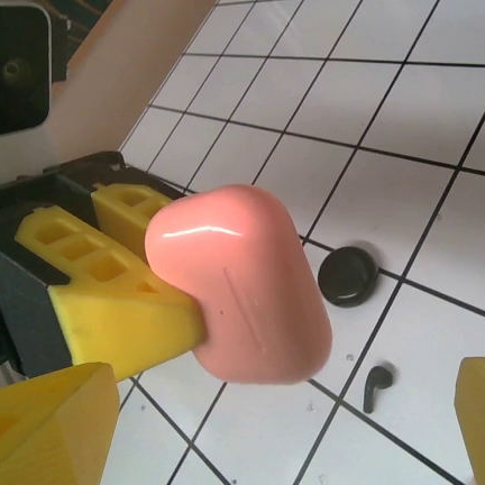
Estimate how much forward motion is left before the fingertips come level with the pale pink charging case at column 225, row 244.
2.5 cm
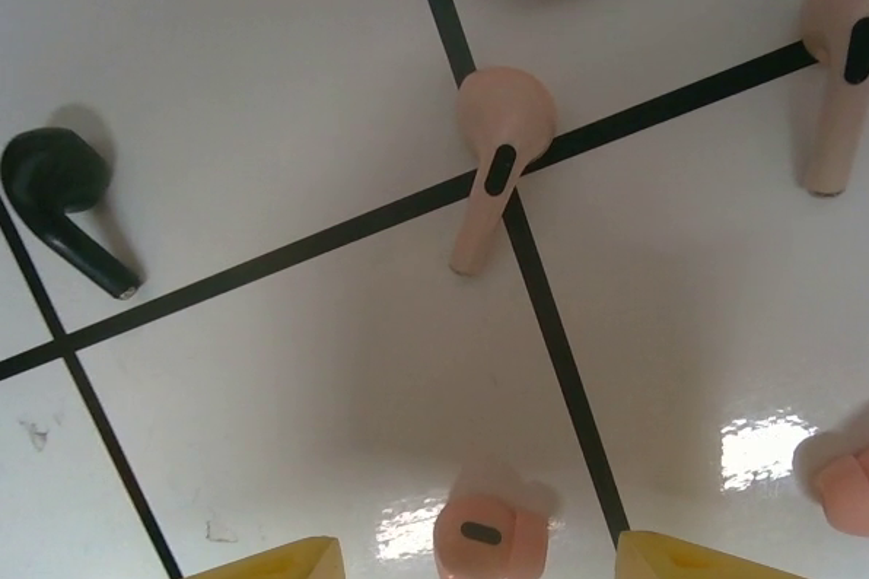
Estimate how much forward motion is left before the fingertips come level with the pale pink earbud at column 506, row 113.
2.8 cm
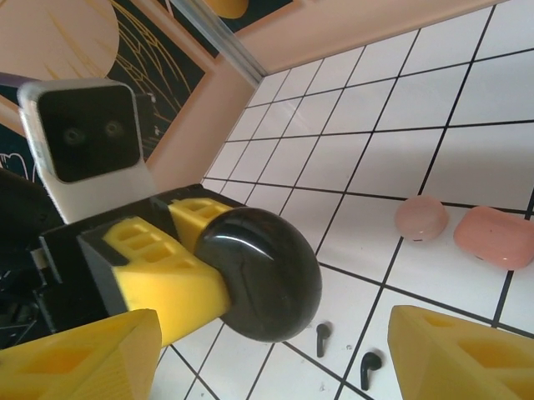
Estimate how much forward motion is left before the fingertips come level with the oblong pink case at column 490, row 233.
16.5 cm
